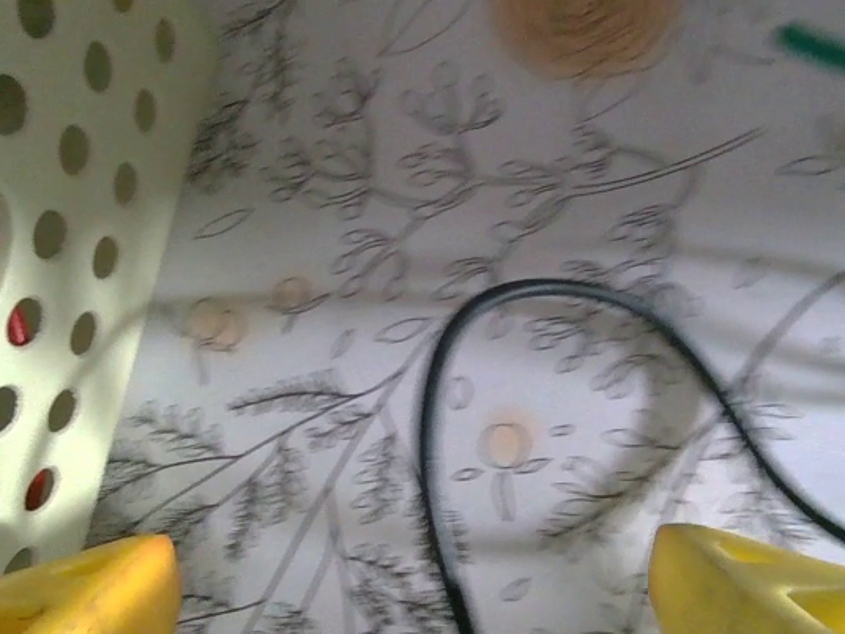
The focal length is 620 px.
the basket near (65, 95) L/R: Left
up/down move to align with the basket near (65, 95) (tool frame): Up 0.064 m
